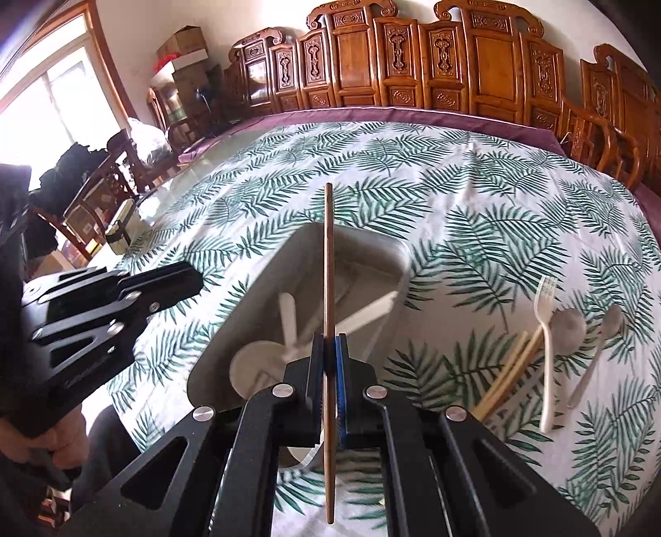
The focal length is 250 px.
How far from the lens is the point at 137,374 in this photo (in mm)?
249

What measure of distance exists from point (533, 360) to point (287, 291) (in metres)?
0.258

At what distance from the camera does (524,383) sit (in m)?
0.160

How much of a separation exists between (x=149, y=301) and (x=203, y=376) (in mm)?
103

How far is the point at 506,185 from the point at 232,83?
6.411ft

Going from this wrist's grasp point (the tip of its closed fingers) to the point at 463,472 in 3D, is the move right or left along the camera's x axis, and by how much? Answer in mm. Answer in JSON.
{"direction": "right", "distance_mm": 32}

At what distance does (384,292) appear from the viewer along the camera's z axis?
24.8cm

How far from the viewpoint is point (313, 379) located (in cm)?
8.9

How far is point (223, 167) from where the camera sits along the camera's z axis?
1.961 ft

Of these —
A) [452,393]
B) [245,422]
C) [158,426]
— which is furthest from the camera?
[158,426]

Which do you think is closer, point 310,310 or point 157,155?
point 310,310

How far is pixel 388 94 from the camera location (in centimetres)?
100.6

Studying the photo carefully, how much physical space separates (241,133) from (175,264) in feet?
2.930

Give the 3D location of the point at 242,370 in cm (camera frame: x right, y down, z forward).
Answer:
(-7.3, 7.7, 19.6)

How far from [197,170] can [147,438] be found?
728mm

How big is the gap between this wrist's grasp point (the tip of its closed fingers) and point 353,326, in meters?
0.084

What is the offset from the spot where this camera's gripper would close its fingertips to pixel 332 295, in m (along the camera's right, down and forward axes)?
(0.001, -0.027, 0.009)

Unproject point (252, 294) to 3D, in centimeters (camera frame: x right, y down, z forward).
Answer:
(-7.0, 1.4, 22.5)

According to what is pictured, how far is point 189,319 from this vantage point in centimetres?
28.8

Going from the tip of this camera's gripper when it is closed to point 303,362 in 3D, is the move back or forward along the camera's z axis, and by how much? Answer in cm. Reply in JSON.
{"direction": "back", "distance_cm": 2.8}

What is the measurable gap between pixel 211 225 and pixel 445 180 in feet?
1.331

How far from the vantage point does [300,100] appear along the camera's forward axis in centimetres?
125.8

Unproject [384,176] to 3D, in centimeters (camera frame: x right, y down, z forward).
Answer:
(9.2, -16.9, 39.0)

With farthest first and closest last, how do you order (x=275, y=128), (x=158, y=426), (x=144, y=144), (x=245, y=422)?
(x=144, y=144) → (x=275, y=128) → (x=158, y=426) → (x=245, y=422)

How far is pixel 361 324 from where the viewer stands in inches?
8.39

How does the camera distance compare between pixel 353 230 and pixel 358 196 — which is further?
pixel 358 196

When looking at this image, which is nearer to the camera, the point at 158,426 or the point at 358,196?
the point at 158,426
